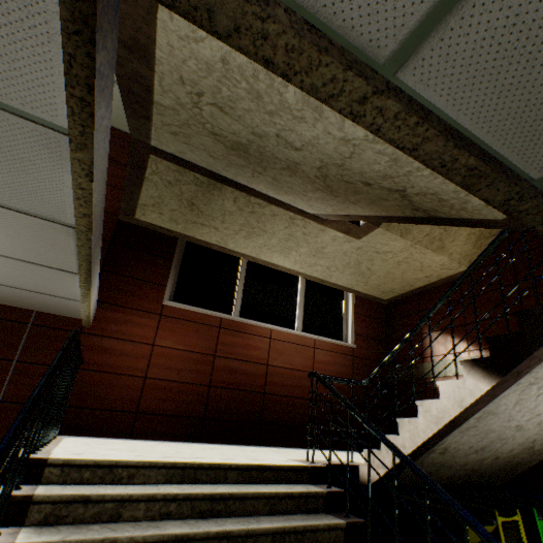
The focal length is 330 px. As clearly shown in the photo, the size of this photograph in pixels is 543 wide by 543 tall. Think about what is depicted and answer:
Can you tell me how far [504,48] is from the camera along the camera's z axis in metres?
1.07

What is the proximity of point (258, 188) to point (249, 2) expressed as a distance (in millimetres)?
3387

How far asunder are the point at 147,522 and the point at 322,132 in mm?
2791

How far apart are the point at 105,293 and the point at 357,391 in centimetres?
506

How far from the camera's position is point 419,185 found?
2.11m

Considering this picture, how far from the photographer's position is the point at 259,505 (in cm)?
266

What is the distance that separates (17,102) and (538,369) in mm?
3848

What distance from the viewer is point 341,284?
23.5 ft

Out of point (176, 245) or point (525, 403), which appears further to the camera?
point (176, 245)

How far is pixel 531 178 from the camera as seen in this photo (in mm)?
1557

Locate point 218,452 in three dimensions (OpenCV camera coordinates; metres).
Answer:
(-0.61, 2.11, 3.78)

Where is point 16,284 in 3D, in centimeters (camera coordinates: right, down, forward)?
(-278, 15, 381)

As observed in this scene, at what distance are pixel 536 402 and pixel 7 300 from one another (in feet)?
20.3

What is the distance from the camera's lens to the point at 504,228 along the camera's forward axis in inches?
91.8

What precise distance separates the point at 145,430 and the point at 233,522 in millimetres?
2910

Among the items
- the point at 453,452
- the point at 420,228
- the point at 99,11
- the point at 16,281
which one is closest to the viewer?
the point at 99,11

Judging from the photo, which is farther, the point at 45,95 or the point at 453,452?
the point at 453,452

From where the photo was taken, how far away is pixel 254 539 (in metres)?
2.30

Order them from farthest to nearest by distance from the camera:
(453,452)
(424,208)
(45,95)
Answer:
(453,452)
(424,208)
(45,95)

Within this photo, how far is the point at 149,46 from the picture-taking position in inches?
64.7

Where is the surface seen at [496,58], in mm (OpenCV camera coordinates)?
(760, -717, 1105)

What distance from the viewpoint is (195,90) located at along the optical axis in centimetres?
195

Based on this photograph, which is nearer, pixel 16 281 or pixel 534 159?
pixel 534 159
